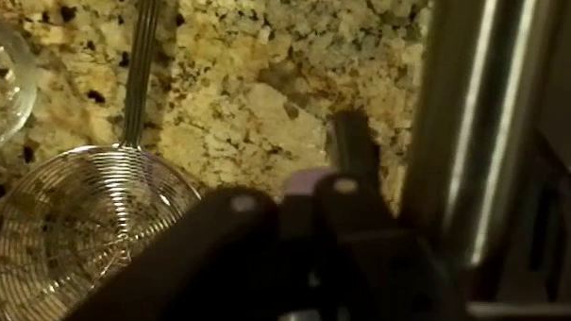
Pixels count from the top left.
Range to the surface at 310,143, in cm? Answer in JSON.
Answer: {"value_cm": 44.1}
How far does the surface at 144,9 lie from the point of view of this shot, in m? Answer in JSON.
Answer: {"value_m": 0.388}
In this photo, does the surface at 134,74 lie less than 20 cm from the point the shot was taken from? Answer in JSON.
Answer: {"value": false}
